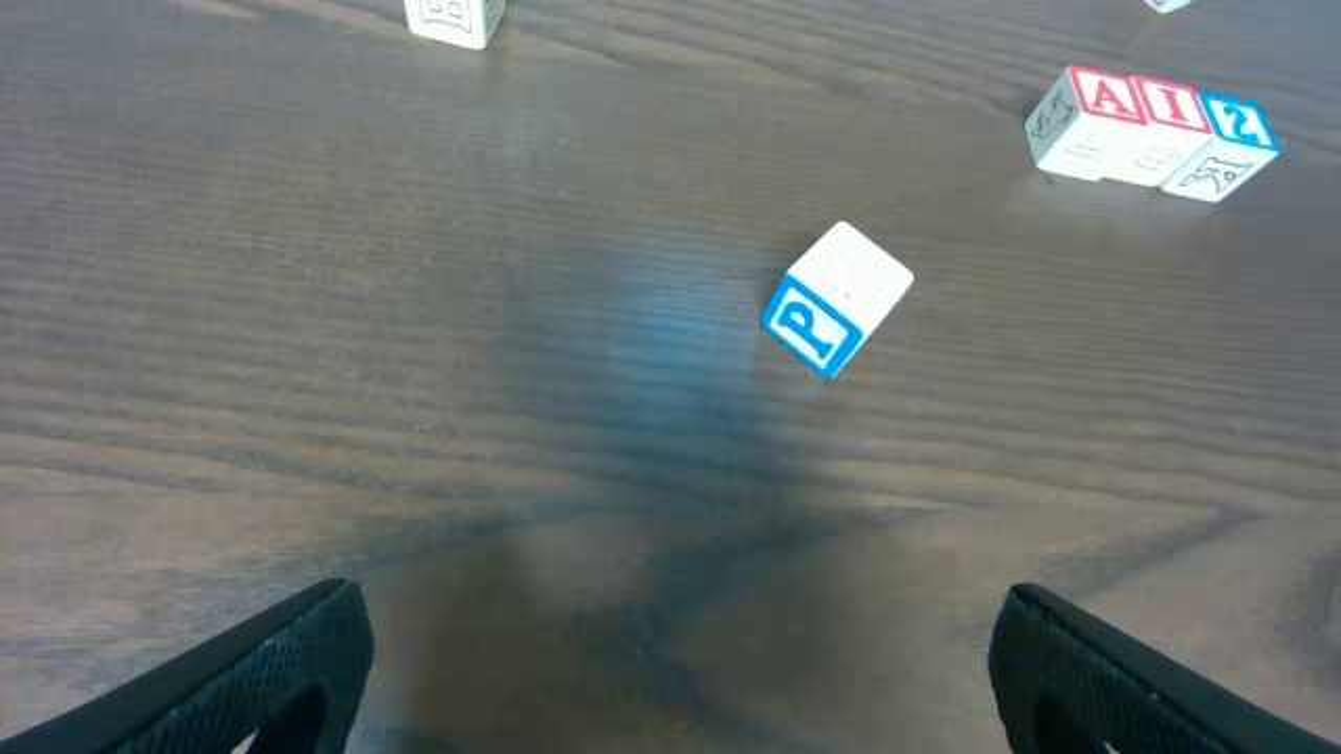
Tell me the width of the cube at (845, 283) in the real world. ~2.9 cm
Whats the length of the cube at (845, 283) ~4.2 cm
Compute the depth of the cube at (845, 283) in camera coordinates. ~20.1 cm
